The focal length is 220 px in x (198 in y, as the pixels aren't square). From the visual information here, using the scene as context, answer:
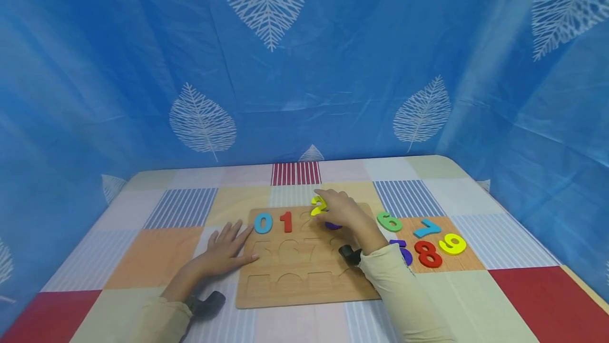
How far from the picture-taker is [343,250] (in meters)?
0.42

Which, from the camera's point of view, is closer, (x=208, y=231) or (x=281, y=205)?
(x=208, y=231)

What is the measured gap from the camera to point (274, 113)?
1.968 ft

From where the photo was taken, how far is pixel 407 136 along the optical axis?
70.9 centimetres

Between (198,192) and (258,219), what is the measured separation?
209 millimetres

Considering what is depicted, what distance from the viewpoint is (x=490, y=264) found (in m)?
0.44

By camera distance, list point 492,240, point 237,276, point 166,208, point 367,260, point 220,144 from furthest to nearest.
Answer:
1. point 220,144
2. point 166,208
3. point 492,240
4. point 237,276
5. point 367,260

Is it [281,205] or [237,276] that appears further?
[281,205]

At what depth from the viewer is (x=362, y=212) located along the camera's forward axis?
407 mm

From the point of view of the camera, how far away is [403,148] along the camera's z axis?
749 millimetres

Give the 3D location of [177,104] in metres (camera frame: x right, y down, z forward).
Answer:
(-0.301, -0.179, 0.537)

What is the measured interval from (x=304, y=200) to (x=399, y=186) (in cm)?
27.1

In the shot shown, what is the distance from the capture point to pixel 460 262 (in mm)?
445

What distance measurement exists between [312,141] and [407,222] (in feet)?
1.19

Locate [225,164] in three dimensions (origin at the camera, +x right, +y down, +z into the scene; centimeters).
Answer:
(-24.0, -2.6, 69.4)

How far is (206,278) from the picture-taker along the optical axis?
0.42m

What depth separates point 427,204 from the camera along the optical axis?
573 millimetres

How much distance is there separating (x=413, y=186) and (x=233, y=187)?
0.51 meters

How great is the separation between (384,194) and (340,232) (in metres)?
0.18

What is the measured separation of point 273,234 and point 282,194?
0.14 m

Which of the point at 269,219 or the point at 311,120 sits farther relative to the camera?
the point at 311,120

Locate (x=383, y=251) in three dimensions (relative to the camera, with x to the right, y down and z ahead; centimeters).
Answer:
(12.7, 13.9, 34.9)

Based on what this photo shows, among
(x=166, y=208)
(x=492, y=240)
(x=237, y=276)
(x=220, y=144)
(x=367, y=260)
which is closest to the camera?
(x=367, y=260)
